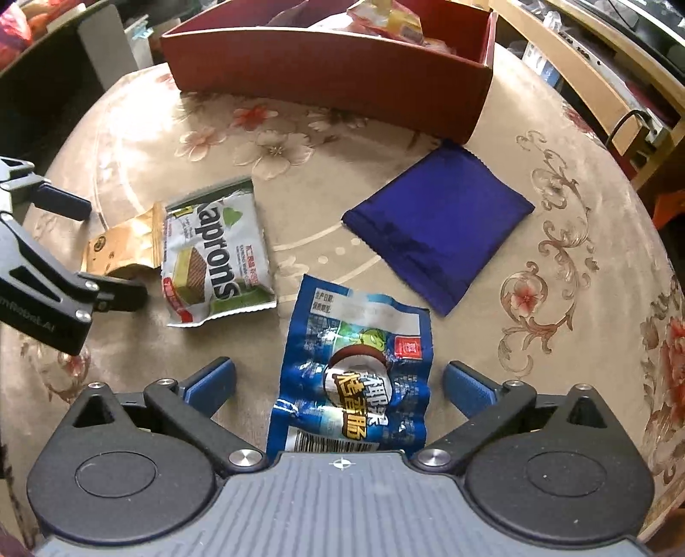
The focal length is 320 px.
[INFO] distance from point x=512, y=147 to the blue packet at x=355, y=369: 20.9 cm.
[INFO] the blue packet at x=355, y=369 camera depth: 13.4 cm.
[INFO] camera range to point x=512, y=147: 20.9 cm.
